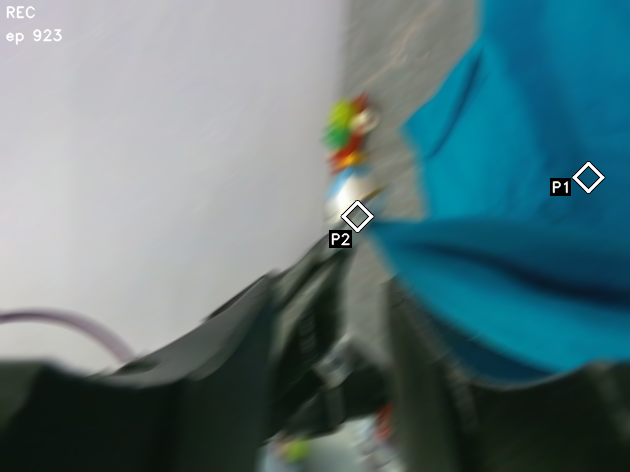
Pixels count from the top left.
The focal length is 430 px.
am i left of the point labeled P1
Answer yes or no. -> Yes
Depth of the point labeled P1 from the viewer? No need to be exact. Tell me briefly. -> About 31 centimeters.
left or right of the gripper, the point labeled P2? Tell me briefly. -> Right, no doubt.
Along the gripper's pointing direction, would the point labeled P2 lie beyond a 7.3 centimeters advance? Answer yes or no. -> No
